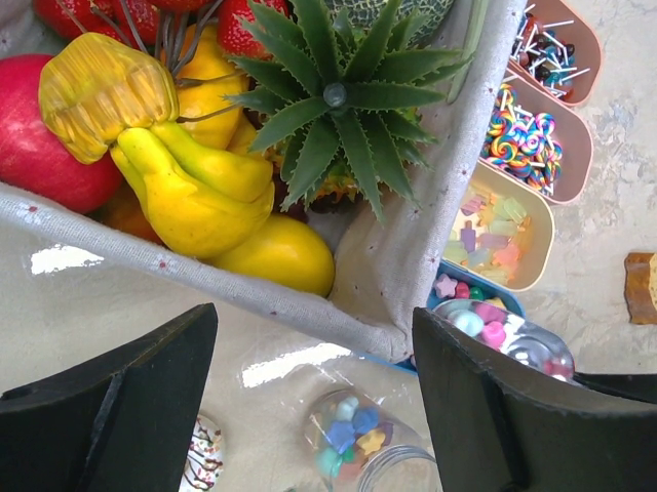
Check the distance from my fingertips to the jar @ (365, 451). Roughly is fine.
156 millimeters
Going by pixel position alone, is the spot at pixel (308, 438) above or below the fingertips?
below
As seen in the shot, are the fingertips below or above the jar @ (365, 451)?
above
